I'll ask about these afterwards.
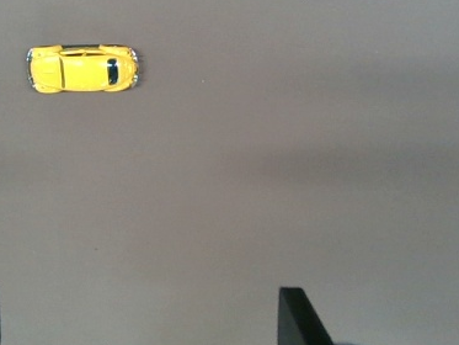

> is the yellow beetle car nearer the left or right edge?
left
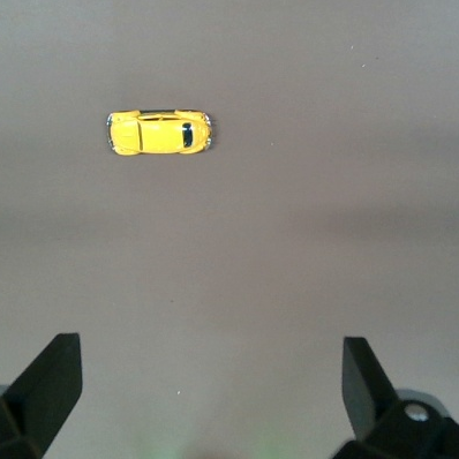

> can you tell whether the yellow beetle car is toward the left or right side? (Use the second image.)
left
